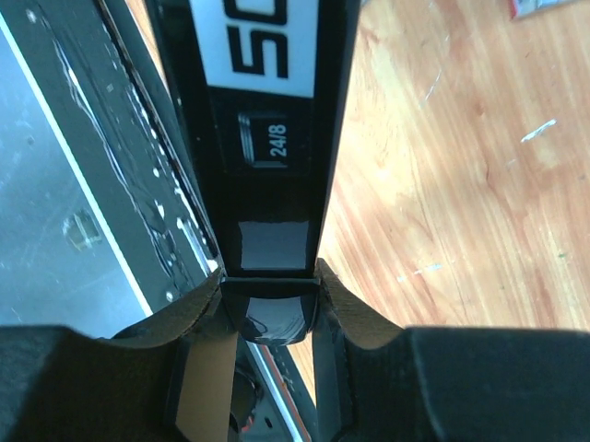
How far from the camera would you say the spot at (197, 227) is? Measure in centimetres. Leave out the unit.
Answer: 40.4
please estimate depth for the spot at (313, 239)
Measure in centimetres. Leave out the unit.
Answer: 9.6
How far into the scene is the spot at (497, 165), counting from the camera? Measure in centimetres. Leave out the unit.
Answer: 30.0
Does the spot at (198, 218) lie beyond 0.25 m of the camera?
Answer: yep
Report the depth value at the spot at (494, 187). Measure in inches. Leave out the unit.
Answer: 12.0
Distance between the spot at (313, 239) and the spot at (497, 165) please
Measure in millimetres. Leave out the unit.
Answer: 269
